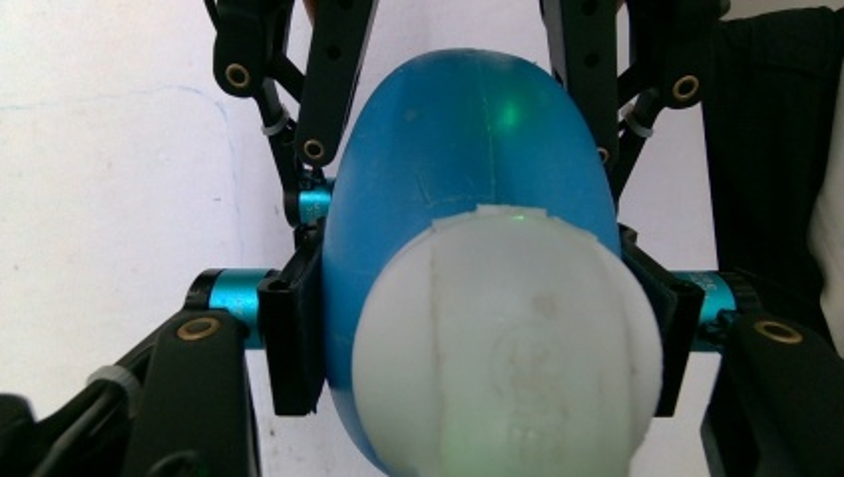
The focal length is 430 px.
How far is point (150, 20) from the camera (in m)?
0.276
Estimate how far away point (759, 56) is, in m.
0.323
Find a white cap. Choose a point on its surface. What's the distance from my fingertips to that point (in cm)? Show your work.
Where the fingertips would meet: at (459, 267), depth: about 11.4 cm
White cap: at (508, 356), depth: about 5.4 cm
Forward = object depth - fingertip depth = 5.4 - 11.4 = -6.0 cm
Right of the fingertips: about 0.1 cm
Down from the fingertips: about 0.7 cm
Total distance = sqrt(forward^2 + right^2 + down^2) = sqrt((-6.0)^2 + 0.1^2 + 0.7^2) = 6.0 cm
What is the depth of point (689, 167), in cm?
26.7
